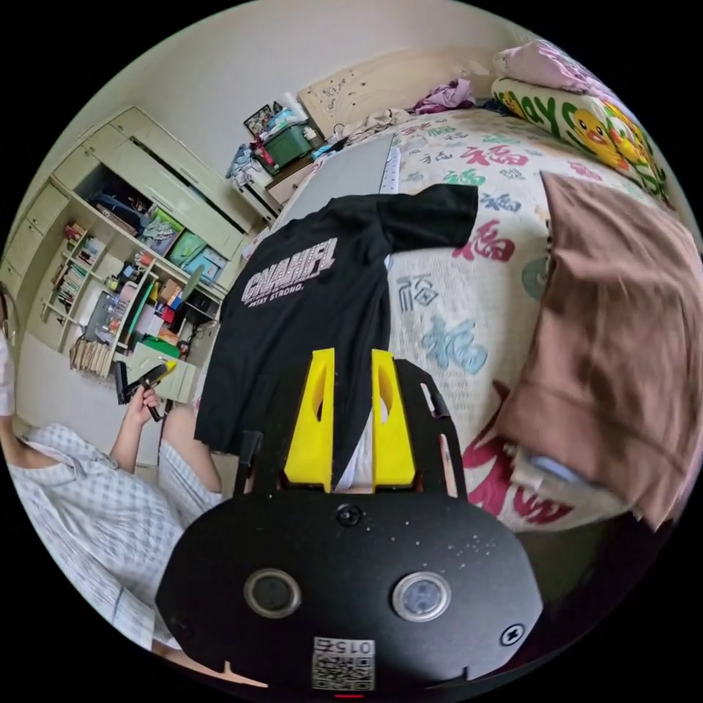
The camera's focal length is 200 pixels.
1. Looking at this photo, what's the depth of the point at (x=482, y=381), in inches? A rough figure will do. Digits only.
9
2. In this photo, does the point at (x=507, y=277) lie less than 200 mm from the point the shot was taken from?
no
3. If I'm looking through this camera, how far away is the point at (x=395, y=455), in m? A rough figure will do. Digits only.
0.06
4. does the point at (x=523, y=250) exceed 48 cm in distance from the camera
no
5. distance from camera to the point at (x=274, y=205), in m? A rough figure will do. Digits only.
1.65
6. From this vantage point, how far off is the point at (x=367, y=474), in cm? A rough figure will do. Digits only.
24
